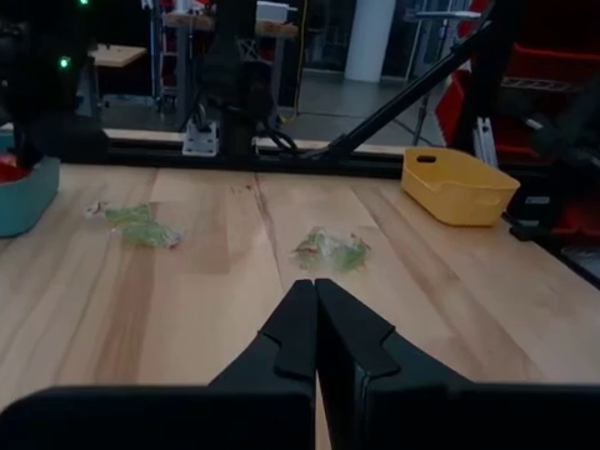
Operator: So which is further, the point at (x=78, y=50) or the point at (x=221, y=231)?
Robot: the point at (x=221, y=231)
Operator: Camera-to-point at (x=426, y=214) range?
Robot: 553 millimetres
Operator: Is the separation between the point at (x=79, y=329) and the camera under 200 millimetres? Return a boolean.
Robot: false
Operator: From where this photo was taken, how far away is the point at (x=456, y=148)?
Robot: 677 millimetres
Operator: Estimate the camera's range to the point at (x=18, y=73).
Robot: 328 millimetres
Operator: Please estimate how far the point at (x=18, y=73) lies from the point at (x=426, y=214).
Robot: 482 millimetres
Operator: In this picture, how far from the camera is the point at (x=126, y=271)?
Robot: 352 millimetres
